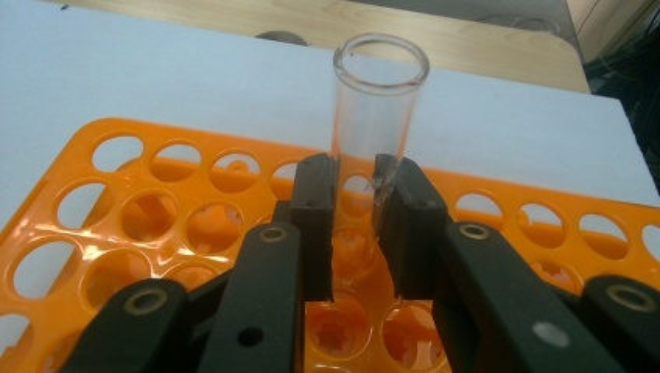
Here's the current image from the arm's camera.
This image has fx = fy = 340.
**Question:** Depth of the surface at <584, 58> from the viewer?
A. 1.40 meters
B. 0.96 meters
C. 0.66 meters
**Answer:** A

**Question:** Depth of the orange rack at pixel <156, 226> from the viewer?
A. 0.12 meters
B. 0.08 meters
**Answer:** A

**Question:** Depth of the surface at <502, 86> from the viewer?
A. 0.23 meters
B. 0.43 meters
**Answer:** A

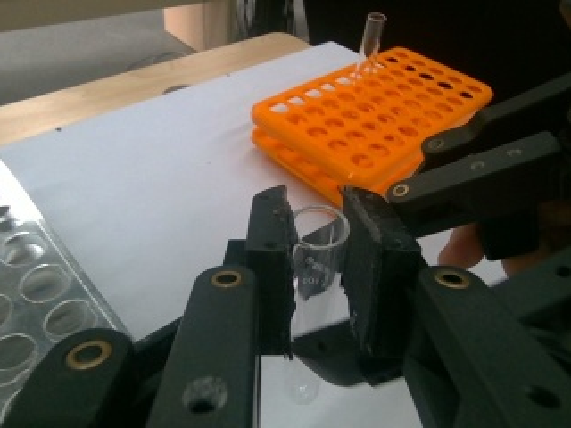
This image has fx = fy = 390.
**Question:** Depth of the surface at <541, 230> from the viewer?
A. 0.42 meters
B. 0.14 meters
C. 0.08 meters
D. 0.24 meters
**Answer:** B

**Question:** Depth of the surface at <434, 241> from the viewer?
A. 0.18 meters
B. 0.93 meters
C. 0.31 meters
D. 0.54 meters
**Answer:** C

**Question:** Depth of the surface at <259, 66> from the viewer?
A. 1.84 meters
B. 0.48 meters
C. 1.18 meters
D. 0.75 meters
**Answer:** B

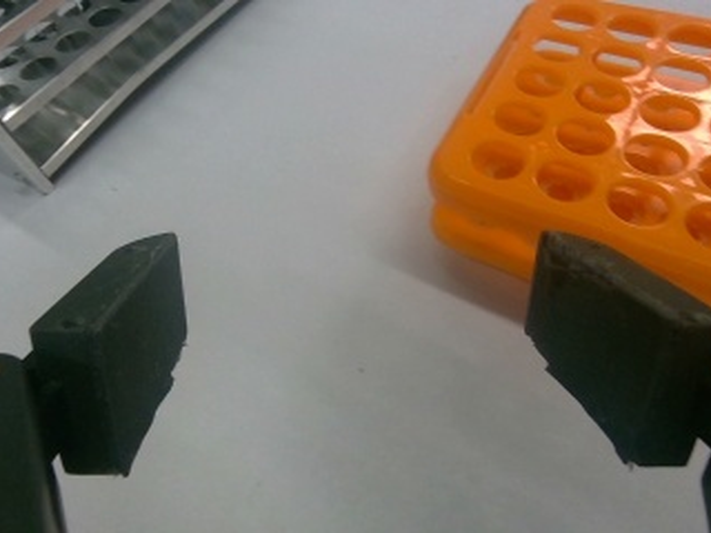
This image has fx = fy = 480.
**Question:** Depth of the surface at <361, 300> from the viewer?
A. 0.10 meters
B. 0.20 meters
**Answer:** B

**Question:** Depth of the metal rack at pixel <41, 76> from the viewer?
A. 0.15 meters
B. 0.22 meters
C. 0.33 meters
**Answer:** B

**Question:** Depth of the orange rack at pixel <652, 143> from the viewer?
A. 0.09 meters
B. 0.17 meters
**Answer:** B

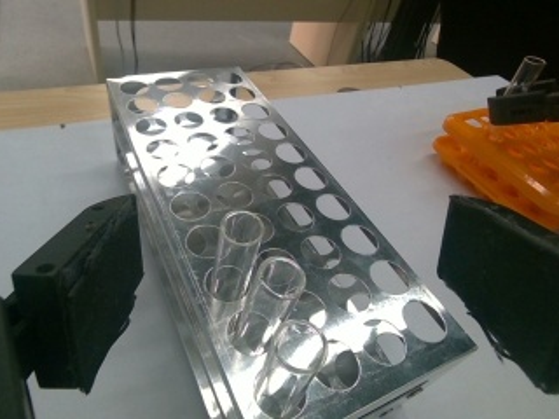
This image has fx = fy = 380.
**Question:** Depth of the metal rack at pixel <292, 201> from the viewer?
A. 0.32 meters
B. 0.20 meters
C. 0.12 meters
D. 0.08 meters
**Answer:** B

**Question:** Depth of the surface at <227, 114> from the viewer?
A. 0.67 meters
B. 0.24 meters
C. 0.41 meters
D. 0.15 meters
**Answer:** B

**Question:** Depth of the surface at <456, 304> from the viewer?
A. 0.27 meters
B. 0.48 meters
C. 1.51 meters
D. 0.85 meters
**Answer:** A

